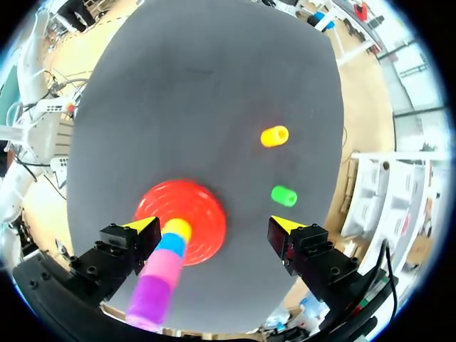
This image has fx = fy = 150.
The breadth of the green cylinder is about 3 cm.
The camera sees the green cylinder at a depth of 23 cm.
